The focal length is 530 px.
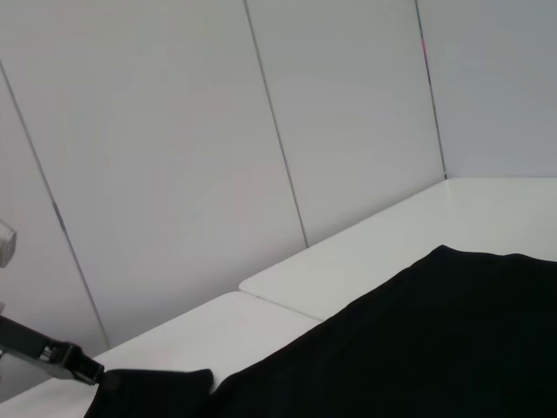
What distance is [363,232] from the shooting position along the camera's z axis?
3.242ft

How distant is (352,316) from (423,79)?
24.13 inches

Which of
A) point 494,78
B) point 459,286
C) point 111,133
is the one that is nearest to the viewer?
point 459,286

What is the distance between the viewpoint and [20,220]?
0.758m

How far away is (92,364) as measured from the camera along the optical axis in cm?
63.3

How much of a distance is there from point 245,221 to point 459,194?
0.429 m

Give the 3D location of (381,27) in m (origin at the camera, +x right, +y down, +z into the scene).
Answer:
(0.189, -0.353, 1.022)

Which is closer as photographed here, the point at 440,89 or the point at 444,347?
the point at 444,347

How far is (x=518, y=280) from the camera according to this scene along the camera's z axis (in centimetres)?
65.3

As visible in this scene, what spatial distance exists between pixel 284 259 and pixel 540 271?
1.490 feet

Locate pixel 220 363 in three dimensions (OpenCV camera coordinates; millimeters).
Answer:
(-78, 189, 655)

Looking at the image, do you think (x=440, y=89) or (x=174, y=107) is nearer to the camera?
(x=174, y=107)

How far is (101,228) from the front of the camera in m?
0.815

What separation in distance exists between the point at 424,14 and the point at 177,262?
67.2 cm

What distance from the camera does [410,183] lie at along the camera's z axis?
112.5 centimetres

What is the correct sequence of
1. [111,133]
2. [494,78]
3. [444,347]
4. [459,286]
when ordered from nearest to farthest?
[444,347] → [459,286] → [111,133] → [494,78]

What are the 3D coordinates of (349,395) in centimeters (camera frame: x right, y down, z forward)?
(6.5, 18.2, 52.2)

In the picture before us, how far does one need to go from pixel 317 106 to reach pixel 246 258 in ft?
1.017

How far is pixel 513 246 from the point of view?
0.759 m

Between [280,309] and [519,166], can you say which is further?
[519,166]

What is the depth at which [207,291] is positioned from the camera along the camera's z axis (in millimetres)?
913

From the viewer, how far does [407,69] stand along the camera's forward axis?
3.507ft

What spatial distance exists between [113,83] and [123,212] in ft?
0.650
